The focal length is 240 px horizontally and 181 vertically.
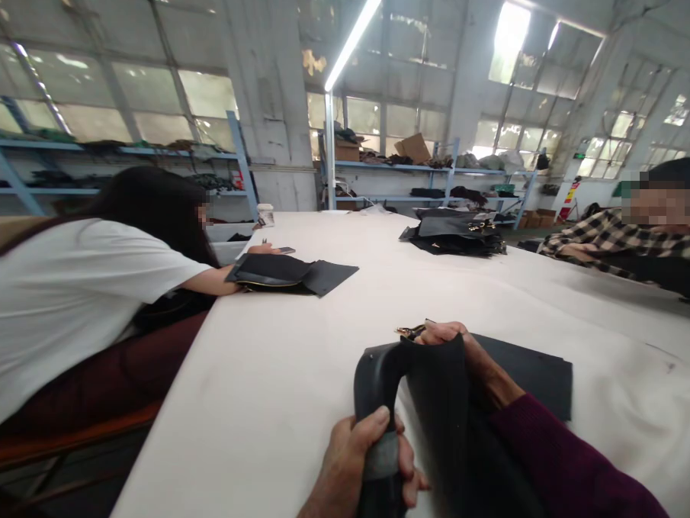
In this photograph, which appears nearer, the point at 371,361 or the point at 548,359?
the point at 371,361

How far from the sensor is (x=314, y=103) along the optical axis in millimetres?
3387

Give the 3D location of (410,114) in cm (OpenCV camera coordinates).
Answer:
(99.9, -291.9, 355.1)

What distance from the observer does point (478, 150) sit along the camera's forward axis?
150.59 inches

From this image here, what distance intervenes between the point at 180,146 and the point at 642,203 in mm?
4259

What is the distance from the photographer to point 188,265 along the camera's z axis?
2.150 feet

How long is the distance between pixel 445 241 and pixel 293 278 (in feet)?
2.412

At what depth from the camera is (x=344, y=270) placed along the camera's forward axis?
0.813m

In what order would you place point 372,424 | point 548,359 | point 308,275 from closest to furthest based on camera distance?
1. point 372,424
2. point 548,359
3. point 308,275

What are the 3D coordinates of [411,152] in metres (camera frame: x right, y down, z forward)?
(0.941, -1.969, 3.245)

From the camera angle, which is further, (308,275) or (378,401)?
(308,275)

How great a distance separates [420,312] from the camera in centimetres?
52.1

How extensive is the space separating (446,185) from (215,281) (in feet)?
12.575

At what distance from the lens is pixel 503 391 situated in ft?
0.799

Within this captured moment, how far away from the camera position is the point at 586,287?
58.8 centimetres

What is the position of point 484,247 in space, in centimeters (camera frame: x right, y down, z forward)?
(58.0, -6.7, 89.9)

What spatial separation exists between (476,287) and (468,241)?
0.490 metres

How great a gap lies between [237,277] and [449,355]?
0.600 m

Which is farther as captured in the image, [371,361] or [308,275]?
[308,275]

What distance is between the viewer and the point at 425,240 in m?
1.152

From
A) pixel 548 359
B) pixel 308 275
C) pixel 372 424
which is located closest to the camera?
pixel 372 424

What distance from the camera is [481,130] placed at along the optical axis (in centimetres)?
390.3

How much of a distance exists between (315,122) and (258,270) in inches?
149.63
